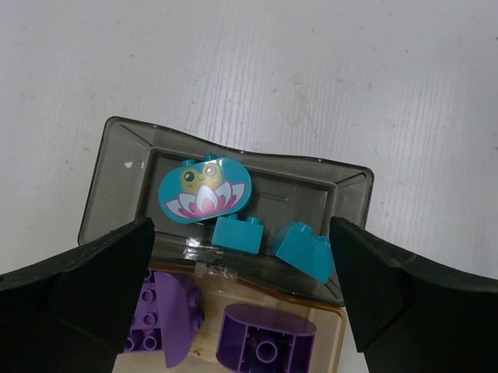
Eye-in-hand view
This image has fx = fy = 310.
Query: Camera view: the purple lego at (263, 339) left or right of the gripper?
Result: right
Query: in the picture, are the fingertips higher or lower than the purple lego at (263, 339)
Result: higher
